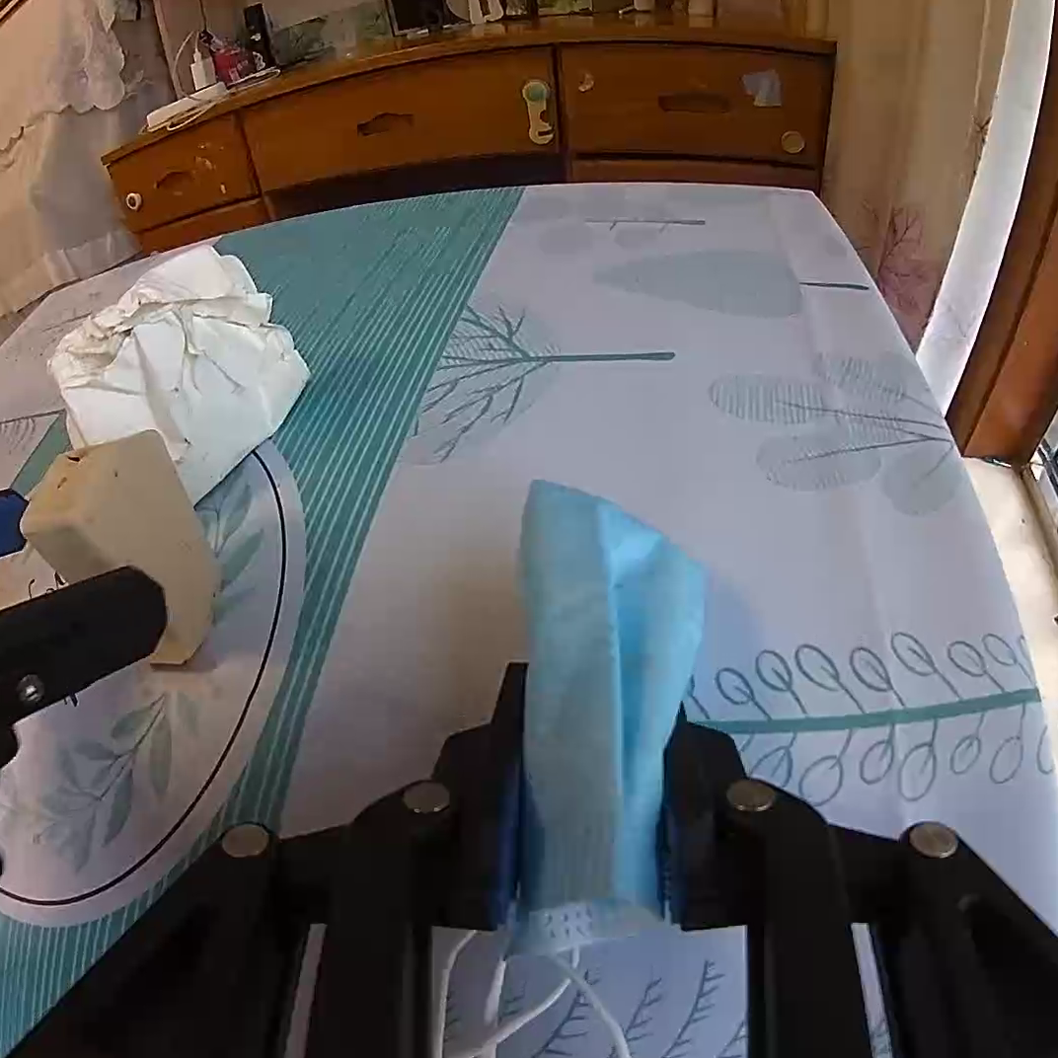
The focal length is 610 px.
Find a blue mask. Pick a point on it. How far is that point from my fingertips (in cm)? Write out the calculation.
Where the fingertips would meet: pixel (596, 679), depth ≈ 12.9 cm
Blue mask: pixel (608, 608), depth ≈ 9.7 cm
Forward = object depth - fingertip depth = 9.7 - 12.9 = -3.2 cm
Right of the fingertips ≈ 0.2 cm
Down from the fingertips ≈ -2.1 cm
Distance = √(forward² + right² + down²) = √((-3.2)² + 0.2² + (-2.1)²) = 3.8 cm
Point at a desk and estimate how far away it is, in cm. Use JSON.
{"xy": [708, 311], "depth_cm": 22.0}
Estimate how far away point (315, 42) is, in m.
0.940
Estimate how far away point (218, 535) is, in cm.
15.9
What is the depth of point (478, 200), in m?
0.313
